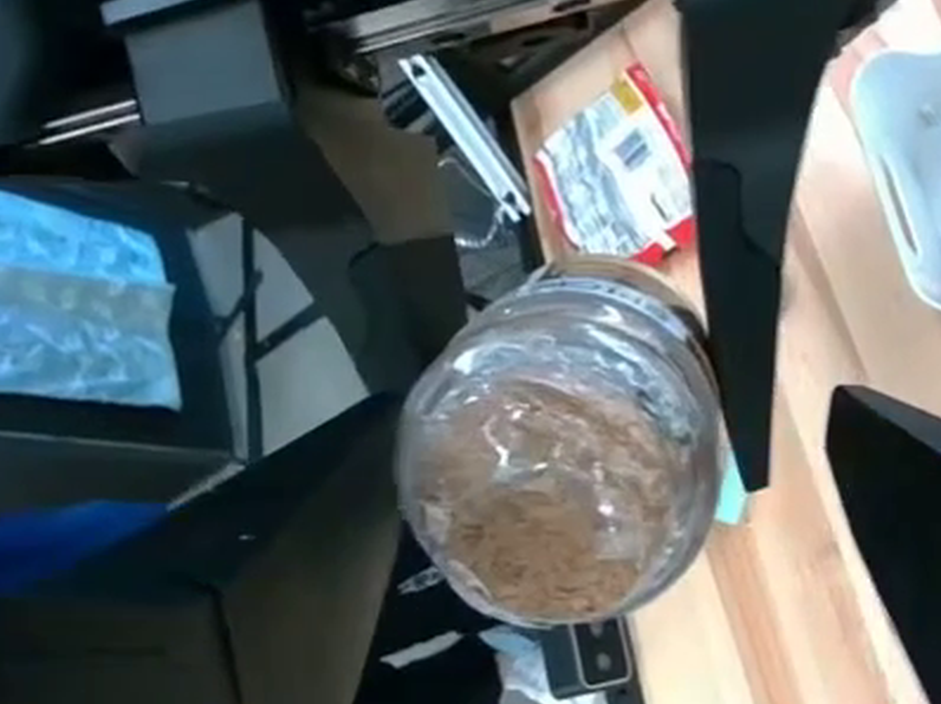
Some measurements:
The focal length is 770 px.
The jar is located 0.026 meters from the end effector's fingertips.
